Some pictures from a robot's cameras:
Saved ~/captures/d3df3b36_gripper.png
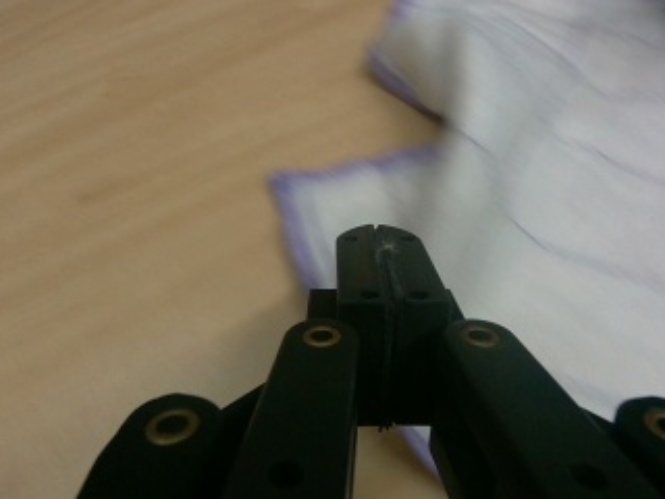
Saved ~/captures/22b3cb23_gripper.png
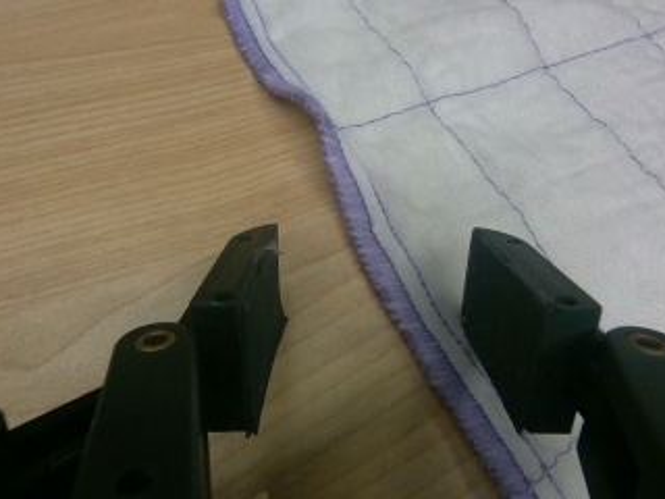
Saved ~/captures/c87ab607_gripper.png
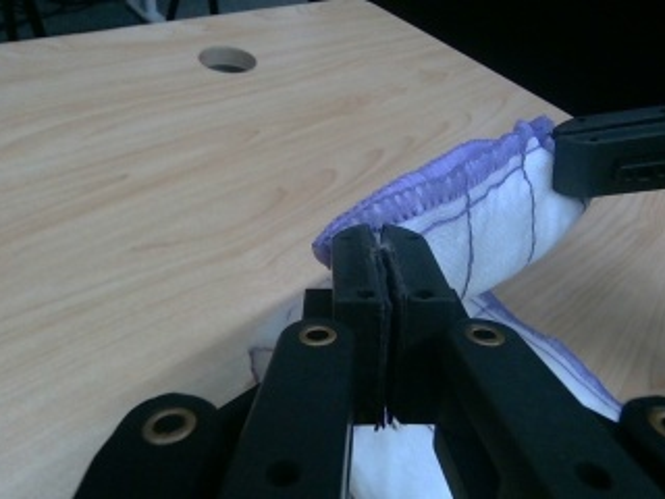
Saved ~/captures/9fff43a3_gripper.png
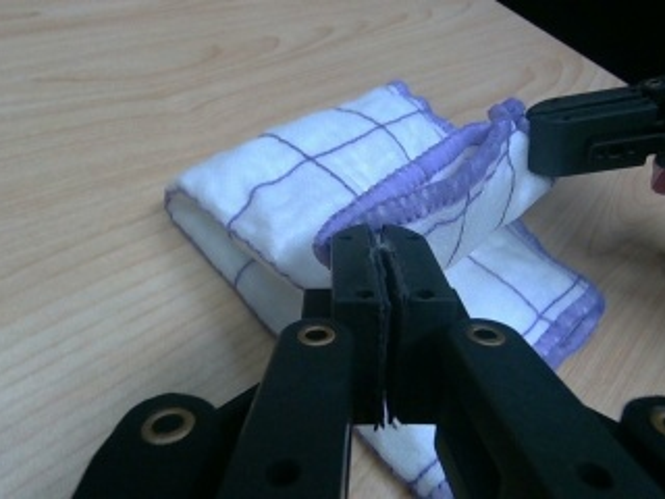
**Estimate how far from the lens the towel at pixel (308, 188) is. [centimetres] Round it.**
17 cm

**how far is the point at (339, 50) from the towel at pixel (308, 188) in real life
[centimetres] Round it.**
17 cm

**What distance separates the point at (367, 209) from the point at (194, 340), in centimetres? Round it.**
7 cm

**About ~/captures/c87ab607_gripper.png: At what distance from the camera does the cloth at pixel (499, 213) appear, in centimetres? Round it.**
15 cm

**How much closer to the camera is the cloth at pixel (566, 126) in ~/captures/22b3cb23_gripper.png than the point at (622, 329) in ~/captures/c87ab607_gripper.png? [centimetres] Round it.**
12 cm

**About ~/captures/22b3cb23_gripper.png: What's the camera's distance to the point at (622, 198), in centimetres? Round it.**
13 cm

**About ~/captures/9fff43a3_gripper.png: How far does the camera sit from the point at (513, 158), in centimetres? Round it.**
17 cm

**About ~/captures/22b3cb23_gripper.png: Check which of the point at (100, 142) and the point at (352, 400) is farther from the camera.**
the point at (100, 142)

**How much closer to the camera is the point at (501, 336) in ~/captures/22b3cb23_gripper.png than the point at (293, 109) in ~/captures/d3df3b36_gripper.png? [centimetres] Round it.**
12 cm

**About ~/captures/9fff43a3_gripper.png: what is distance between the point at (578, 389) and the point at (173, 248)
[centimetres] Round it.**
17 cm

